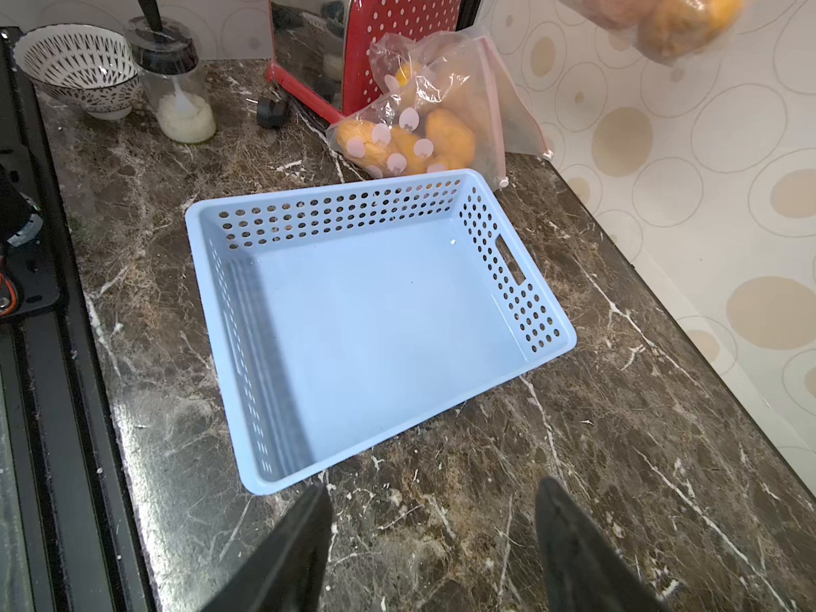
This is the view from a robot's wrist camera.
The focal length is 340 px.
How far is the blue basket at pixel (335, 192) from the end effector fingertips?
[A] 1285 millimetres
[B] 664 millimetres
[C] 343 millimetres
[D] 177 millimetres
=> C
